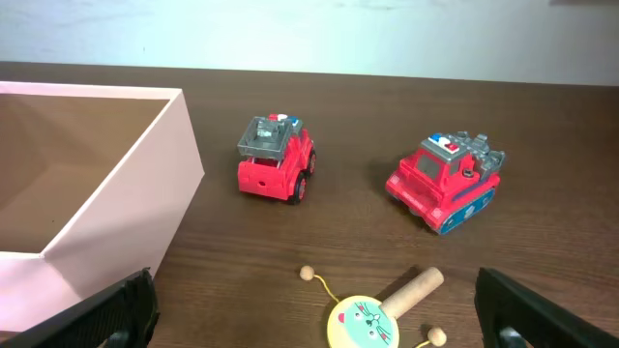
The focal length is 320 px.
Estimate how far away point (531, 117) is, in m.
0.467
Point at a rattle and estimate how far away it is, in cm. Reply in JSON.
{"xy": [372, 317], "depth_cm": 22.2}
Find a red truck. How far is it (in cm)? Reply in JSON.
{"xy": [278, 159], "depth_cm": 27.5}
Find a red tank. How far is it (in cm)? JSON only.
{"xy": [447, 182], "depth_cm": 26.5}
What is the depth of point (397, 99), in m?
0.506
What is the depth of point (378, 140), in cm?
41.4
